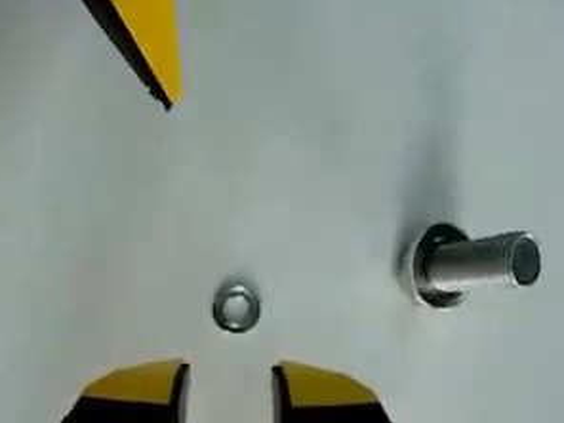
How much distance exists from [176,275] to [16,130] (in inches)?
3.84

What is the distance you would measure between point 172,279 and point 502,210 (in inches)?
6.52

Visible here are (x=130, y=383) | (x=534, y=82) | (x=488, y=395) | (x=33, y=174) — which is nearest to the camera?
(x=130, y=383)

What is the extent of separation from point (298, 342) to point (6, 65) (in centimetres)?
18.5

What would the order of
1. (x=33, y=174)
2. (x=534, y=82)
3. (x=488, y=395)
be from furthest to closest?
(x=534, y=82) > (x=488, y=395) > (x=33, y=174)

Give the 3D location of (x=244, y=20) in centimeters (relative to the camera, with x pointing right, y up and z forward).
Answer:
(-1.5, 9.2, 17.9)

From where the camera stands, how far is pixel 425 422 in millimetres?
165

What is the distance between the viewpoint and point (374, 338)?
0.544ft

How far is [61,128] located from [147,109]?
3.9 centimetres

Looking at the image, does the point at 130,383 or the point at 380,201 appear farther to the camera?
the point at 380,201

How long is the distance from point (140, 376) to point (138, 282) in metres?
0.064

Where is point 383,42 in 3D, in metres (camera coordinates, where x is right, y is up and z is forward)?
(0.056, 0.085, 0.193)

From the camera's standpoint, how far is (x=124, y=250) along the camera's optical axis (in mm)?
151

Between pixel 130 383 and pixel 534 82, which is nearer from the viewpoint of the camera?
pixel 130 383

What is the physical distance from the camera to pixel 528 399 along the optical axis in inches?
7.06

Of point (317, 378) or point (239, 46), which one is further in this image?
point (239, 46)

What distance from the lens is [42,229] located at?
0.145 metres

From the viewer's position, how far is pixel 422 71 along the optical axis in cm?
19.5

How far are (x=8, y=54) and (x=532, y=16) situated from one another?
337 mm

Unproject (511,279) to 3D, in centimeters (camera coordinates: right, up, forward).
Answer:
(7.3, -2.1, 11.1)

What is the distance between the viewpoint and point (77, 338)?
0.463 feet

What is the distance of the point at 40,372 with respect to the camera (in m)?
0.135

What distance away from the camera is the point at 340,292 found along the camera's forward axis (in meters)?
0.166
